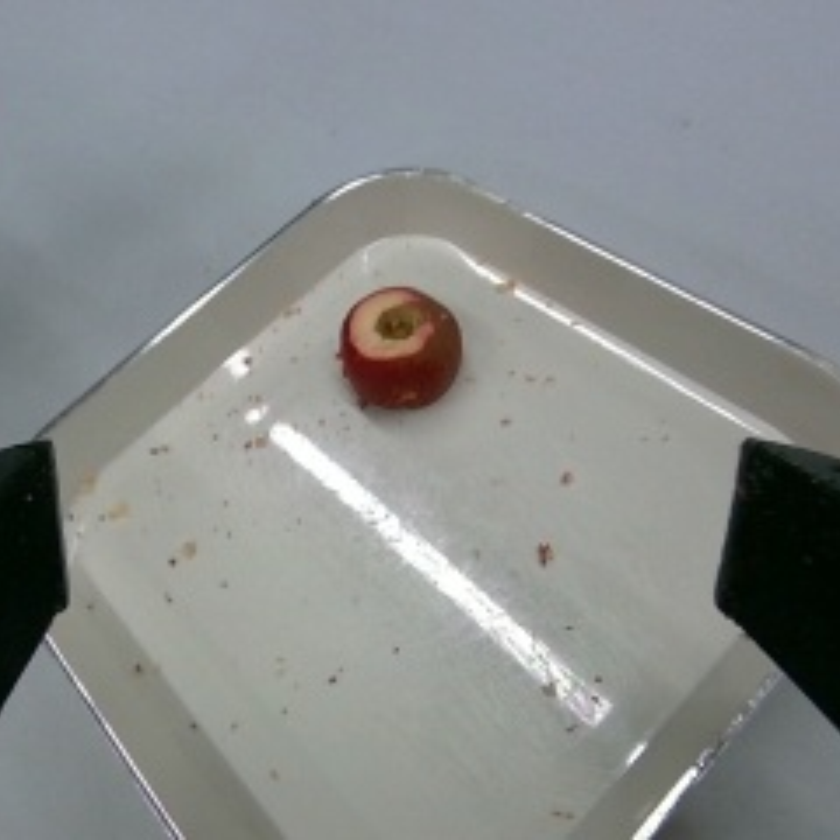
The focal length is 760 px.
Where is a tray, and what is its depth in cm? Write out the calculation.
Position in the image: (397, 642)
Opposite edges: (123, 363), (727, 738)
Size in the image = √((727 - 123)² + (738 - 363)²) = 711 px
Actual size ≈ 15.1 cm
Depth = focal length × actual size / size in the image = 760 × 15.1 / 711 = 16.1 cm
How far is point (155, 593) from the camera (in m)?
0.18
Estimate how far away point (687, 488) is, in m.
0.16
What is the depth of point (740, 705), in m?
0.12
